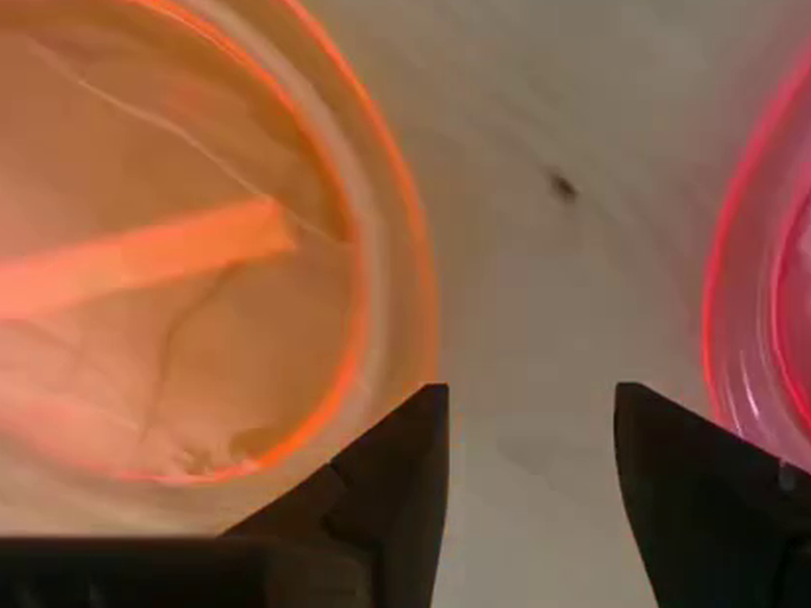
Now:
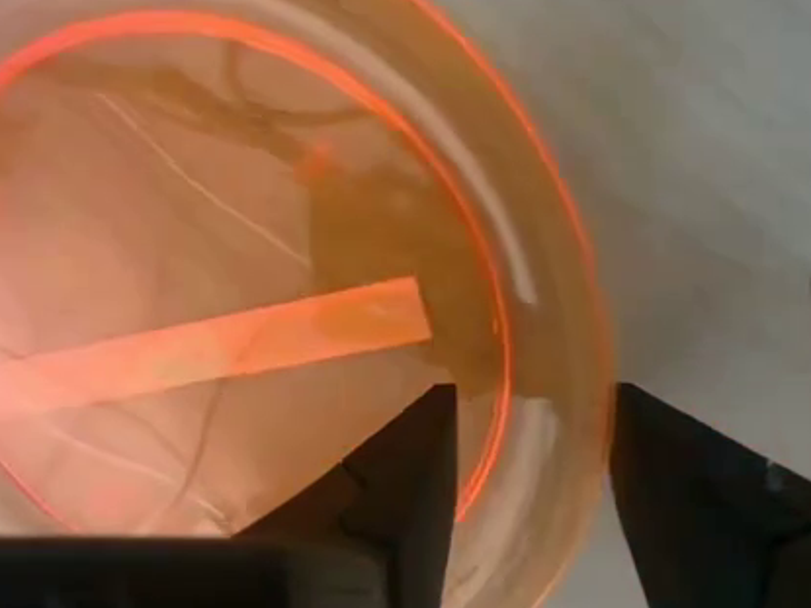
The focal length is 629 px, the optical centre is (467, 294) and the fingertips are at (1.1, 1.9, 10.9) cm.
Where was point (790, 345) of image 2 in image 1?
[542, 237]
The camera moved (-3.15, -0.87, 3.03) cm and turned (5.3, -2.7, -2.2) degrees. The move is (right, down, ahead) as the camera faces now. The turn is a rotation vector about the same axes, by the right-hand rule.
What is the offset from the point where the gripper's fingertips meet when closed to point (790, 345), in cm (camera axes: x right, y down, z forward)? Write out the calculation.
Same point in image 1: (542, 237)
Lens distortion: small
Without the rotation = (542, 237) rotated by (-5.3, 2.7, 2.2) degrees = (573, 299)
Parallax in x = 573 − 790 = -217 px
Pixels from centre = 573 − 467 = 106 px
Depth = (focal length × move right − pixels from centre × move ahead) ÷ parallax = (629 × (-3.15) − 106 × 3.03) ÷ (-217) = (-1981.35 − 321.18) ÷ (-217) = -2302.53 ÷ (-217) = 10.6 cm
Right of the camera = (x − centre x) × depth ÷ focal length = (790 − 467) × 10.6 ÷ 629 = 5.4 cm
Down from the camera = (y − centre y) × depth ÷ focal length = (345 − 294) × 10.6 ÷ 629 = 0.9 cm
Offset = (right, down, depth) − fingertips = (5.4, 0.9, 10.6) − (1.1, 1.9, 10.9) = (4.3, -1.0, -0.3) cm
Between the fingers? maybe
